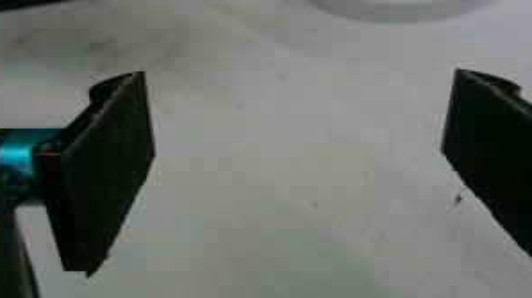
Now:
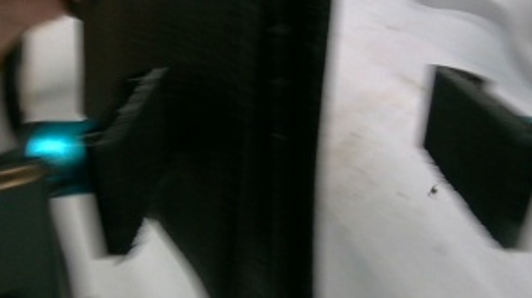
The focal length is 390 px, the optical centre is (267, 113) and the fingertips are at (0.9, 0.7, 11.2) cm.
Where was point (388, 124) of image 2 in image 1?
[199, 36]
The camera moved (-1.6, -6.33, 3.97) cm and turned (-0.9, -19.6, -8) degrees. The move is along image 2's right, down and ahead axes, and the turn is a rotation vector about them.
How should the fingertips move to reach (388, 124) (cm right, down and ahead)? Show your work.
Match in image 1: (199, 36)
Lens distortion: small
Corrected for the turn = (199, 36) rotated by (0.9, 19.6, 8) degrees = (345, 30)
Parallax in y = 30 - 124 = -94 px
Pixels from centre = 30 - 113 = -83 px
Depth = (focal length * move down - pixels from centre * move ahead) / parallax = (390 * (-6.33) - (-83) * 3.97) / (-94) = (-2468.7 - (-329.51)) / (-94) = -2139.19 / (-94) = 22.8 cm
Right of the camera = (x - centre x) * depth / focal length = (388 - 267) * 22.8 / 390 = 7.1 cm
Down from the camera = (y - centre y) * depth / focal length = (124 - 113) * 22.8 / 390 = 0.6 cm
Offset = (right, down, depth) - fingertips = (7.1, 0.6, 22.8) - (0.9, 0.7, 11.2) = (6.2, -0.1, 11.6) cm
Between the fingers? no
